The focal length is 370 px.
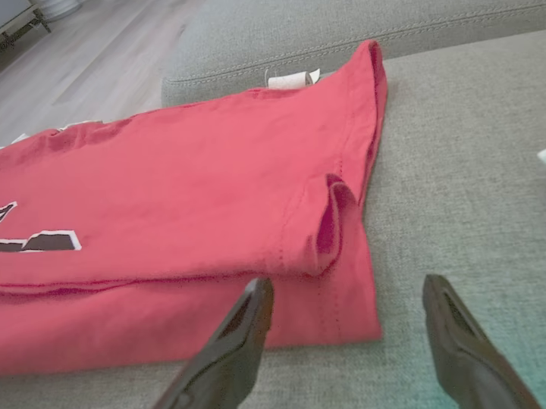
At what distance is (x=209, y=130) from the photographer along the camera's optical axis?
0.249 m

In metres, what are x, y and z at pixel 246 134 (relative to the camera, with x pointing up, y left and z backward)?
(0.040, 0.014, -0.229)

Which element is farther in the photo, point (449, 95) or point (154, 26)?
point (154, 26)

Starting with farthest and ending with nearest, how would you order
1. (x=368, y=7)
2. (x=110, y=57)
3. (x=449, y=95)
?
1. (x=110, y=57)
2. (x=368, y=7)
3. (x=449, y=95)

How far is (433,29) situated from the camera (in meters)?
0.379

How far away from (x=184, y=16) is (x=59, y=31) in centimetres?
112.1

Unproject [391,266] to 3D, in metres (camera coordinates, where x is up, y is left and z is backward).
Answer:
(-0.022, -0.042, -0.126)

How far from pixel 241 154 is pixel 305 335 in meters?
0.120

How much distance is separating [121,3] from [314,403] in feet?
10.172

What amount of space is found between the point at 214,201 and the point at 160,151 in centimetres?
8.2

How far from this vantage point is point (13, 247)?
21.1 cm

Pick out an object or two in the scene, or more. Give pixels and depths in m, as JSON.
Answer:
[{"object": "garment", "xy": [160, 205], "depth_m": 0.195}]

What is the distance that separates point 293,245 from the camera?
0.112 meters

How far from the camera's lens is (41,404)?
0.451 ft

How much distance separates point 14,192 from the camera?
0.268 metres

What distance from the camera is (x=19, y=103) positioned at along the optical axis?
1.856 meters

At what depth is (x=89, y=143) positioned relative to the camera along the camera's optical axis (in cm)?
30.3

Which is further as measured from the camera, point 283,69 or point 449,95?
point 283,69
